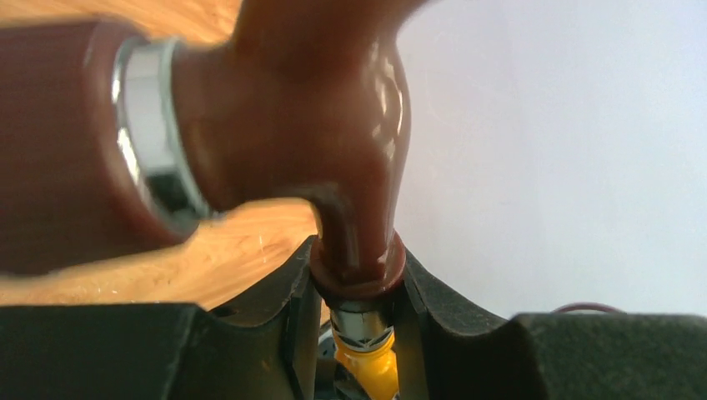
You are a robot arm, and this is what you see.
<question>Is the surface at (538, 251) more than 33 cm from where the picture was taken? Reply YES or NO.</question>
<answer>YES</answer>
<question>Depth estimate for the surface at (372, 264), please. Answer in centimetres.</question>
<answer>9.3 cm</answer>
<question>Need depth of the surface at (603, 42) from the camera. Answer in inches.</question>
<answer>26.6 in</answer>
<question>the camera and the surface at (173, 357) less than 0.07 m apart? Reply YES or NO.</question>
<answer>YES</answer>
